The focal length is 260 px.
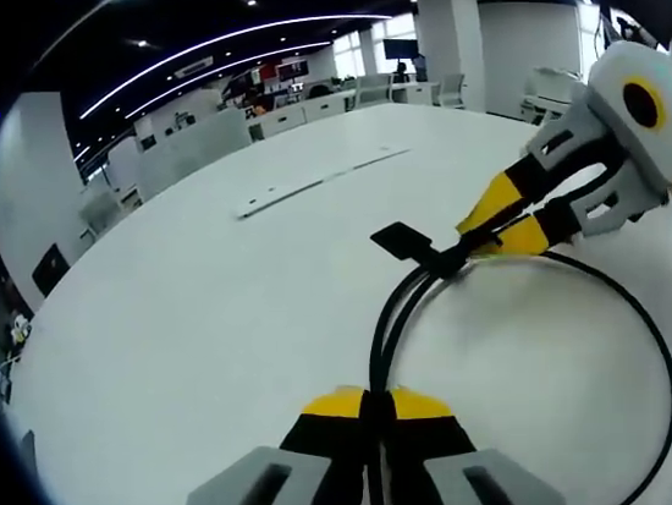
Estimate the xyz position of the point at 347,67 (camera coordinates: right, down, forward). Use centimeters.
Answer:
(11.1, -438.6, 500.7)

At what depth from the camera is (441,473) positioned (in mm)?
42

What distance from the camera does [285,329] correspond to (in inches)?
6.64

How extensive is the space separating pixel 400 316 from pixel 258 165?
1.580 ft

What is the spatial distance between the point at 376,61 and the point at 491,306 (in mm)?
6200

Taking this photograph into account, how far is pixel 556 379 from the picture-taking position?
0.09 m

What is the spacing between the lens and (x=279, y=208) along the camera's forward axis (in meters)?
0.32

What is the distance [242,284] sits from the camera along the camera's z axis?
8.59 inches

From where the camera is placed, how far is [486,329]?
0.424 ft

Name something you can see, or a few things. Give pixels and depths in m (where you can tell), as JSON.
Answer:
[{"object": "black charging cable", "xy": [659, 341]}, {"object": "black Velcro strap", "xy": [406, 242], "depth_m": 0.208}, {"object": "long thin white strip", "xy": [317, 182], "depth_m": 0.354}, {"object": "white table", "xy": [208, 306], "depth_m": 0.207}]

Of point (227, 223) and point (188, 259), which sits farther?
point (227, 223)

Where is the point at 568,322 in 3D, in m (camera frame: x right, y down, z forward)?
(0.146, 0.043, 0.110)

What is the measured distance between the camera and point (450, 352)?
0.13 m

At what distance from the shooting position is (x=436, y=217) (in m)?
0.23

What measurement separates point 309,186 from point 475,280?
0.848 feet

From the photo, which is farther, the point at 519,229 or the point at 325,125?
the point at 325,125

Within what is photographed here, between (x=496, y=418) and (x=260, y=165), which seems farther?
(x=260, y=165)

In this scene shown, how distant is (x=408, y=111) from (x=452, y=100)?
2.80 meters
